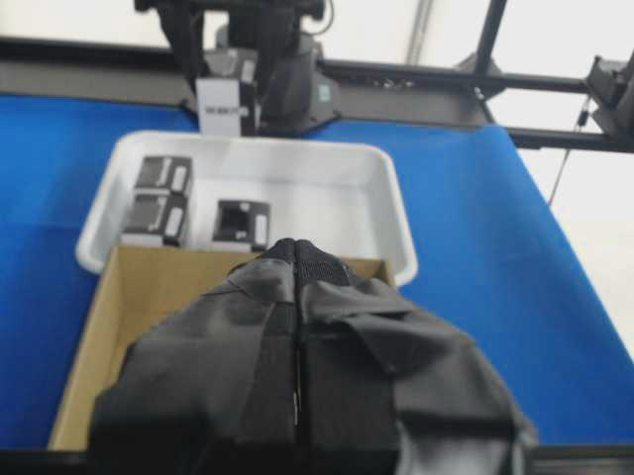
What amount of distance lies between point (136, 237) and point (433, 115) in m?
0.444

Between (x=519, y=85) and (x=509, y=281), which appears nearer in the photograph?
(x=509, y=281)

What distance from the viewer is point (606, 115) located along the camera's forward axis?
816 millimetres

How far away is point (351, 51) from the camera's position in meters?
1.367

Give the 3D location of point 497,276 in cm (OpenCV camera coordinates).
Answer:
(17.0, 3.9, 55.8)

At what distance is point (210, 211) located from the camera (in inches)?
23.33

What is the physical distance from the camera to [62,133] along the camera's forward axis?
671 millimetres

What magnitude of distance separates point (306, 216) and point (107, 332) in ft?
0.765

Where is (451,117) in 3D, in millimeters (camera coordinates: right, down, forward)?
(182, -145, 785)

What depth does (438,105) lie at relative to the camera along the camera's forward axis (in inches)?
31.75

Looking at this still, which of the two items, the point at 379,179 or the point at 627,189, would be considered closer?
the point at 379,179

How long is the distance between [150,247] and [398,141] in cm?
36.8

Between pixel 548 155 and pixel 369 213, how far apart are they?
1.391ft

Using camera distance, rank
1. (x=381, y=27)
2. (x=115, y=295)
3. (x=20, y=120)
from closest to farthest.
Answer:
(x=115, y=295), (x=20, y=120), (x=381, y=27)

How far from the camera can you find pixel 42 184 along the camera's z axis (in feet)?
1.964

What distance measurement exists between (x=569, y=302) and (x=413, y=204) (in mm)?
173

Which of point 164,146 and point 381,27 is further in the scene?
point 381,27

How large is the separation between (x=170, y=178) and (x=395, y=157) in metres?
0.266

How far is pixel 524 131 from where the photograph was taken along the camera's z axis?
0.775 m

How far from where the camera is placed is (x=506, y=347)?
49.5cm

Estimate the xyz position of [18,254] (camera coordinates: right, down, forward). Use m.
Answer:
(-0.239, 0.018, 0.523)

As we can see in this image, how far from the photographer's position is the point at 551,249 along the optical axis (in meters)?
0.593

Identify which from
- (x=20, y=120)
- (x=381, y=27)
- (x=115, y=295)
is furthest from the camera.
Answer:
(x=381, y=27)
